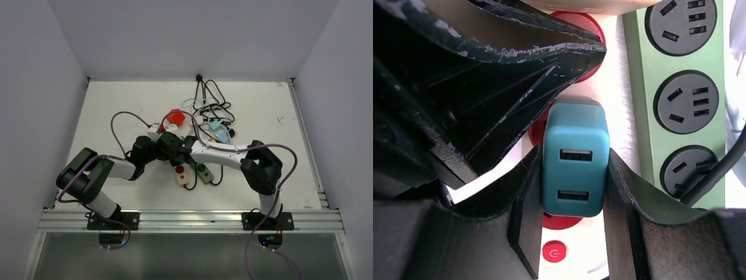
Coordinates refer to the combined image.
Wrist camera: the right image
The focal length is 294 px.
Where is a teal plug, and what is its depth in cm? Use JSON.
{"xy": [576, 184], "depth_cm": 11.7}
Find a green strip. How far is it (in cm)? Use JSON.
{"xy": [686, 68], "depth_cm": 15.9}
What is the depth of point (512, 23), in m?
0.09
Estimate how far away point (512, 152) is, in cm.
19.5
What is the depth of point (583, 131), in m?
0.12
